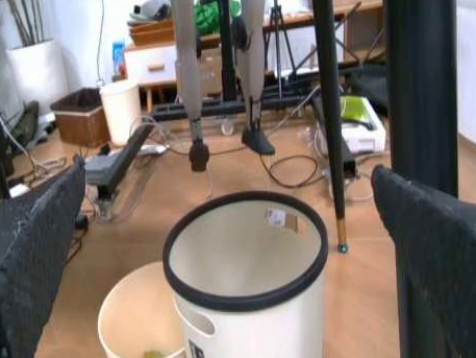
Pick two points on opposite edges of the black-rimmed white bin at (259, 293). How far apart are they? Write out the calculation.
Real span ≈ 17.9 cm
Edge pixels: (174, 293), (322, 293)
Apparent span = 322 − 174 = 148 px
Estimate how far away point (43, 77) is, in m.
2.492
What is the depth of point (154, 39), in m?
2.335
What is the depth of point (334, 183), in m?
1.020
